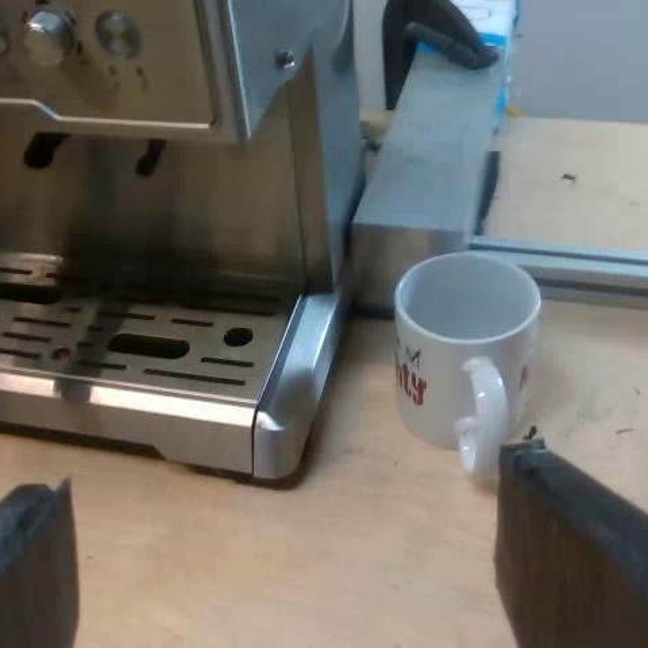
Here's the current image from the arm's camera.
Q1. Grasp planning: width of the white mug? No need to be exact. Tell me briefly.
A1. Looks like 3 inches.

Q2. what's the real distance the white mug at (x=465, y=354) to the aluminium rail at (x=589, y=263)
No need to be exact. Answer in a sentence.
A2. I get 7 inches.

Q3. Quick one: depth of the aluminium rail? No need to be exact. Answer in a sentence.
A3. The depth is 23 inches.

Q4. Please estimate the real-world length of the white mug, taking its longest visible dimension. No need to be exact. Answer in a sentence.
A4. I'd put the white mug at 5 inches.

